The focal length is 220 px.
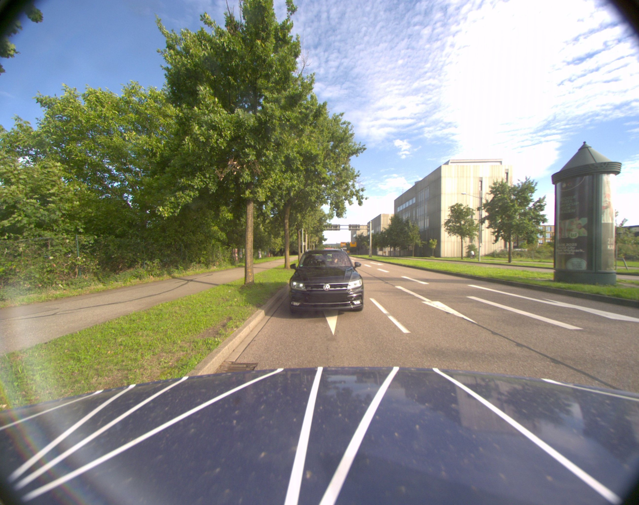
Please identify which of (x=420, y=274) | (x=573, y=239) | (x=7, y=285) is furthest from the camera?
(x=420, y=274)

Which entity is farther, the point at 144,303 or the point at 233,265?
the point at 233,265

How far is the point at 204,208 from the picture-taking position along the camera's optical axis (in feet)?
35.8

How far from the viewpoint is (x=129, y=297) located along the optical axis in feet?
24.4

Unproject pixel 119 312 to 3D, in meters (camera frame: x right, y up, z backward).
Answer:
(-5.31, -1.50, -5.91)

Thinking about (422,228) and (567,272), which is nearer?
(567,272)

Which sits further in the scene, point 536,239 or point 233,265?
point 536,239

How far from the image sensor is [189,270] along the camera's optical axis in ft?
43.7

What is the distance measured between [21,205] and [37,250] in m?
1.72

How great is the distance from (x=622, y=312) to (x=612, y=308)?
320 millimetres

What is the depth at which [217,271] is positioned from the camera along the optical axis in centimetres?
1618

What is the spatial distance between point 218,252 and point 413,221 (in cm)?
6262

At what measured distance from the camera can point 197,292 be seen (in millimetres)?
8737

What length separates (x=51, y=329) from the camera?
4.49 m

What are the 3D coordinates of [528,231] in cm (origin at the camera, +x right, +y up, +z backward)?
(2337, 263, -2525)

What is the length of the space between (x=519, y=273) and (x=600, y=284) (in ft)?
14.3

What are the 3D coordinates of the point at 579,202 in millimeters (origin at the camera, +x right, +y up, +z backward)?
(9506, 1927, -8246)

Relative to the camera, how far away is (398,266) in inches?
877

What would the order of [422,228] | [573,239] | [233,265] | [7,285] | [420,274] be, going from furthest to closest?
[422,228] > [233,265] > [420,274] > [573,239] > [7,285]

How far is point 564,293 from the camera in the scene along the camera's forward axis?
284 inches

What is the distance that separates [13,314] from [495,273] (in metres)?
18.6

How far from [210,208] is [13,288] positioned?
22.3 ft

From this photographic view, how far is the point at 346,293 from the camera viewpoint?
16.6 ft
